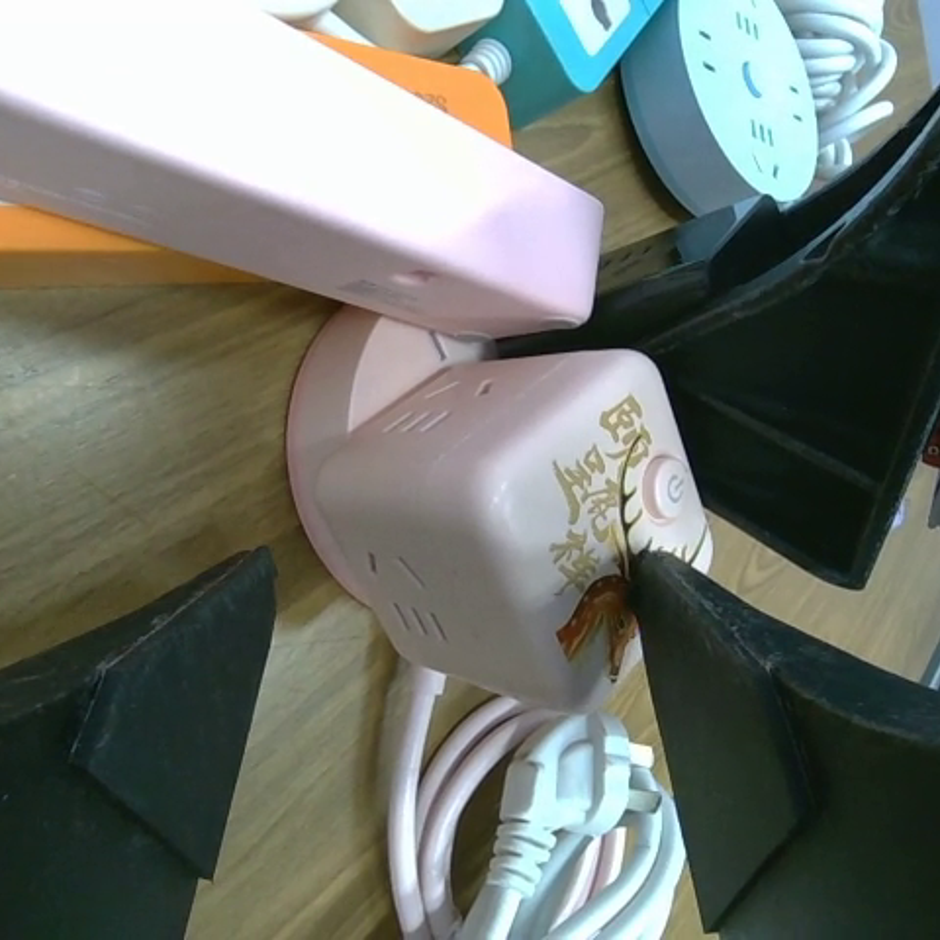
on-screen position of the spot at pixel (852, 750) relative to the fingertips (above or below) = Below
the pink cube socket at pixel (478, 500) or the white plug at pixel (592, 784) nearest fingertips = The pink cube socket
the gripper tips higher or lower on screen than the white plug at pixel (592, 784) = Higher
